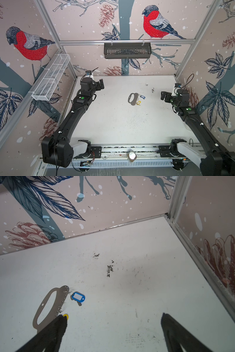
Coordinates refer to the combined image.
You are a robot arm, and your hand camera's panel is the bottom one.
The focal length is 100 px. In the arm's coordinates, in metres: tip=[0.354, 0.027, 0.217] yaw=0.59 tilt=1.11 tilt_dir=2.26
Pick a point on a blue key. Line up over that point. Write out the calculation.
Blue key: at (78, 297)
Spot straight below the gripper: (128, 332)
Error right in the picture ≈ -0.158 m
Error up in the picture ≈ 0.095 m
Picture right, in the arm's axes = (cos(yaw), sin(yaw)) = (cos(0.59), sin(0.59)) = (0.831, 0.556)
Picture up, in the arm's axes = (-sin(yaw), cos(yaw)) = (-0.556, 0.831)
Move = error right * picture right + error up * picture up = -0.158 * (0.831, 0.556) + 0.095 * (-0.556, 0.831) = (-0.184, -0.009) m
Goal = tip + move = (0.354, 0.027) + (-0.184, -0.009) = (0.170, 0.018) m
Distance to move = sqrt((-0.184)^2 + (-0.009)^2) = 0.184 m
Lined up to begin with (within 0.02 m)? 0.184 >= 0.02, so no
